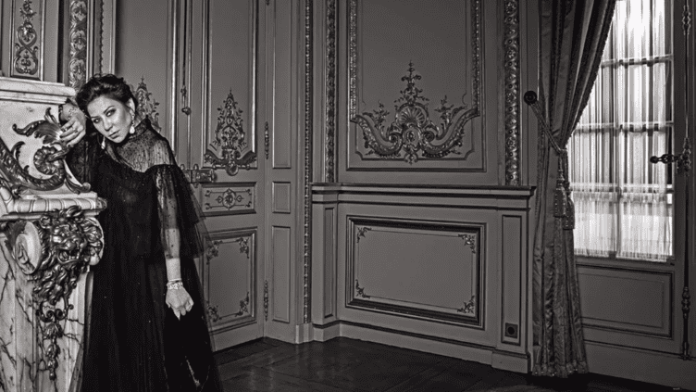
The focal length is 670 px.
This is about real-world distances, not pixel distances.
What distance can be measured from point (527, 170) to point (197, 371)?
2146 millimetres

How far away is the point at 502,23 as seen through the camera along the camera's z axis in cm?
374

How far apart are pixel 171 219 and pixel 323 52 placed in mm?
2323

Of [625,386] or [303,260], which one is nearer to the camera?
[625,386]

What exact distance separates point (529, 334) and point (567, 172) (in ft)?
2.93

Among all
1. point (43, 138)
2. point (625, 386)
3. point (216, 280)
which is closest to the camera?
point (43, 138)

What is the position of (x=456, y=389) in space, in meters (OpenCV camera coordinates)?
(0.54, 0.96, 3.33)

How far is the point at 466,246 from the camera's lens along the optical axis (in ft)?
12.8

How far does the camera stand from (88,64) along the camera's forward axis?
10.4 ft

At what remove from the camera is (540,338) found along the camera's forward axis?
138 inches

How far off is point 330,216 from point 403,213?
0.52m

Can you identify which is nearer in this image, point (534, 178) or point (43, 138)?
point (43, 138)

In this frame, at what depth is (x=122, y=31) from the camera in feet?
11.3

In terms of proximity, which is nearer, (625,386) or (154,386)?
(154,386)

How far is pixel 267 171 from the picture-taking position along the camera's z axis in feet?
14.3

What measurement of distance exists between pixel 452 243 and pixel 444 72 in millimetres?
1014

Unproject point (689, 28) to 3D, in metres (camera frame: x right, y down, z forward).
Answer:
(1.68, -0.82, 3.28)

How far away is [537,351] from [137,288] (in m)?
2.18

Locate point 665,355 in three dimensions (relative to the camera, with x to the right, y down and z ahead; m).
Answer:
(1.60, 0.80, 3.37)

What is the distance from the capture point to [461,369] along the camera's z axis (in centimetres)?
369

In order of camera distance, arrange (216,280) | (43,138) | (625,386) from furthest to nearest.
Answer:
(216,280)
(625,386)
(43,138)

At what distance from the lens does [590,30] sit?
3446mm

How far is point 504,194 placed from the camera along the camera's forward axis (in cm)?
368
